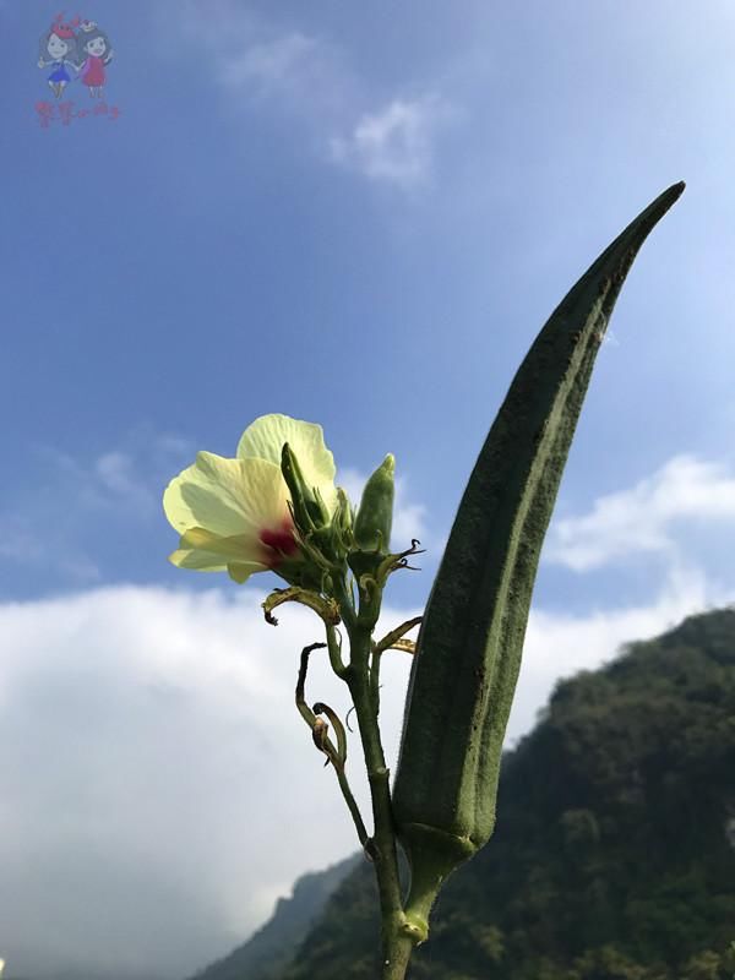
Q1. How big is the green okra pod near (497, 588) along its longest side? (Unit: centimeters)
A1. Approximately 18.8 cm

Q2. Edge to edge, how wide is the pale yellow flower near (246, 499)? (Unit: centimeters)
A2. Approximately 5.4 cm

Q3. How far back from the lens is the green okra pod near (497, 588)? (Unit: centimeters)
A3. Approximately 32.8 cm

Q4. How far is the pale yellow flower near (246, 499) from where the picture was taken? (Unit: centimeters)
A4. Approximately 37.1 cm

